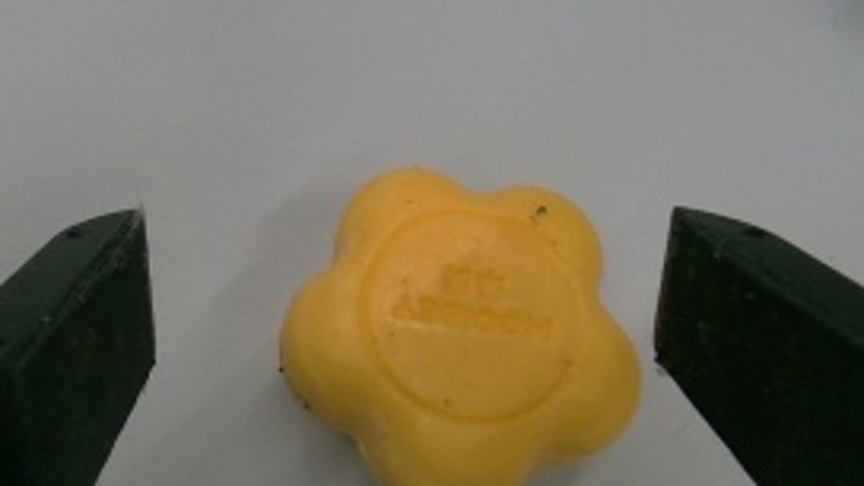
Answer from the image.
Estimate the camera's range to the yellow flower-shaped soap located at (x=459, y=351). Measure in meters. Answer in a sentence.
The camera is separated from the yellow flower-shaped soap located at (x=459, y=351) by 0.115 m.
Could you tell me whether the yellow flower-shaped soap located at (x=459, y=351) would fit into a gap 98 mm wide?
Yes.
